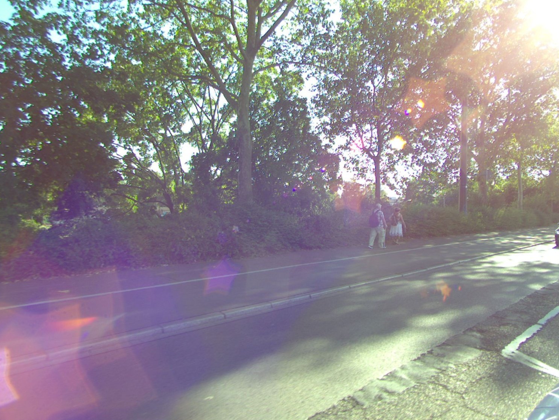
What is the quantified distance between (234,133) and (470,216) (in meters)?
17.1

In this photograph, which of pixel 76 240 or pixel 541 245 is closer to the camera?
pixel 76 240

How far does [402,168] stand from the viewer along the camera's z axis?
20.3 m

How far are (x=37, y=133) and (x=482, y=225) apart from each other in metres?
24.9

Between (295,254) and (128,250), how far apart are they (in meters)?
4.76

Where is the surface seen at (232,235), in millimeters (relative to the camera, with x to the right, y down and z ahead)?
(-1332, 694, 10567)

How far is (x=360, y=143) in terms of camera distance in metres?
19.4

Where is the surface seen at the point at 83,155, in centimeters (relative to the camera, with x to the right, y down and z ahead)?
(-534, -143, 990)

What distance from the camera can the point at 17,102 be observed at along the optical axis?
27.3 ft

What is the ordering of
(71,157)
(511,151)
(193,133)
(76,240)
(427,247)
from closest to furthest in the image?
(76,240)
(71,157)
(427,247)
(193,133)
(511,151)

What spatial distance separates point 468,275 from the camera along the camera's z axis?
8.99 meters

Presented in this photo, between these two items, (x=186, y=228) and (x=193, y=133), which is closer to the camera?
(x=186, y=228)

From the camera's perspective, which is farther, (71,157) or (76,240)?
(71,157)

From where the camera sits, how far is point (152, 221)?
9.89 meters

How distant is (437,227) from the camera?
2004cm

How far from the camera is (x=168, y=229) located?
960 cm

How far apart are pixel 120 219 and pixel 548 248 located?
1557cm

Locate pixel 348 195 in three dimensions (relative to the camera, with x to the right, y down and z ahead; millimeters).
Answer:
(3344, -672, 18338)

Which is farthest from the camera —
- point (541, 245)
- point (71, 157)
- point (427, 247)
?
point (541, 245)

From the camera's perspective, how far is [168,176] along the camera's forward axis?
2264 centimetres

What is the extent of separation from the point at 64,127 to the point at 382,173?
16.3 m

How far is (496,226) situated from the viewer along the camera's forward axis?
26760mm

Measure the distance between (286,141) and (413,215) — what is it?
7953mm
